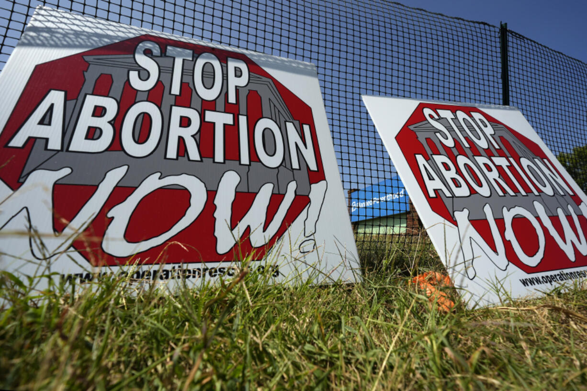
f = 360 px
### how wide would u say the black metal fence post is
Report lengths in feet.
0.1 ft

### Camera-wise, the black metal fence post or the orange object in grass, which is closer?
the orange object in grass

